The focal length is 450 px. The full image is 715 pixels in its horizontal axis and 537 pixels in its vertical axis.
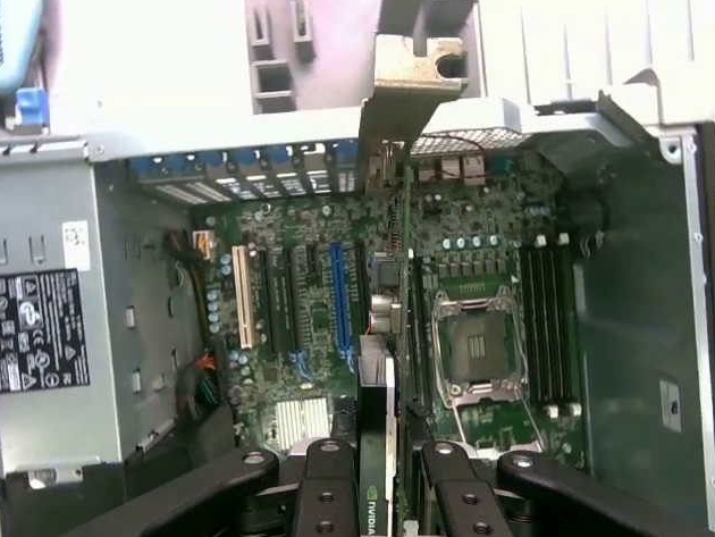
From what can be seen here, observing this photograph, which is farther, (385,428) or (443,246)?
(443,246)

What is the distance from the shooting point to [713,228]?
0.244 metres

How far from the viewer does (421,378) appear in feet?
1.275

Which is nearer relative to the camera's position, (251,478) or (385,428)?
(251,478)

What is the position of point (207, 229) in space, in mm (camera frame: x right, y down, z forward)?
(-130, -33, 386)

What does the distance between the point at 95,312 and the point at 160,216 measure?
104 mm

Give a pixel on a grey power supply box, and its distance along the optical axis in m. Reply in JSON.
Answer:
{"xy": [52, 372], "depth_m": 0.238}

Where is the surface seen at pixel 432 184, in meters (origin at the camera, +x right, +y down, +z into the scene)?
(0.065, -0.072, 0.387)

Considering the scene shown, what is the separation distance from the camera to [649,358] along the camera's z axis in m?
0.297

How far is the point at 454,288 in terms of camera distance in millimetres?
391

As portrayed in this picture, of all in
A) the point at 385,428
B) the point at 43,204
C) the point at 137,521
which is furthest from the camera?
the point at 43,204

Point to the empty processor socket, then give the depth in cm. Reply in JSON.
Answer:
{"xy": [478, 343], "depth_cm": 39.0}

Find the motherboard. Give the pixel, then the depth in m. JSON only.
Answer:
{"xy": [292, 372], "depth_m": 0.387}

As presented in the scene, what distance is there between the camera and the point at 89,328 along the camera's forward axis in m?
0.239

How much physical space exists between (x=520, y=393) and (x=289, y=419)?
19.9 cm

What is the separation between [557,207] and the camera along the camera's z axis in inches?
15.50

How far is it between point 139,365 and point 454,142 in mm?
258

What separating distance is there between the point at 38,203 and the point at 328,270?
0.699 ft

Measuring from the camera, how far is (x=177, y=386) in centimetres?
32.1

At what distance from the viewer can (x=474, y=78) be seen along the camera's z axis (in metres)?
0.410

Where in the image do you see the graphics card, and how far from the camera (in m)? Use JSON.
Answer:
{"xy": [389, 445], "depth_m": 0.128}
